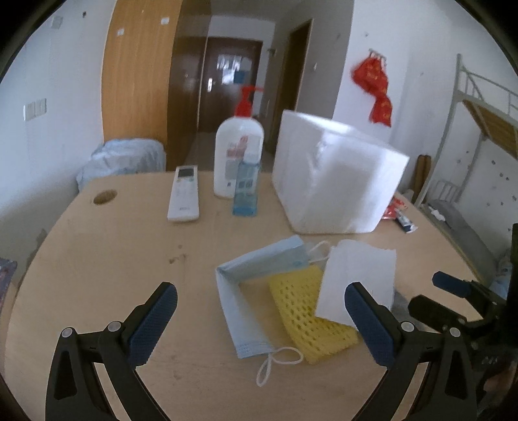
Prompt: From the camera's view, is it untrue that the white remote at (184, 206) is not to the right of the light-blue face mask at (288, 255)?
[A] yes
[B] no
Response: [B]

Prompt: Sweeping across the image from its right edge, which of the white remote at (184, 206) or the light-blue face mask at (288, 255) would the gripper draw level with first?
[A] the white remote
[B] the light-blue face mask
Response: [B]

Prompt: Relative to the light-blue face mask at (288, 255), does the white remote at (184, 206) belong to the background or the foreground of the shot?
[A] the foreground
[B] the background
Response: [B]

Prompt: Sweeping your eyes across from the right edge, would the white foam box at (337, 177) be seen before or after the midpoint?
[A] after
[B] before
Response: [B]

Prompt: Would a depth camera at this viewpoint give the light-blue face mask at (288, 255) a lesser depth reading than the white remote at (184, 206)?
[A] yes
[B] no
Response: [A]

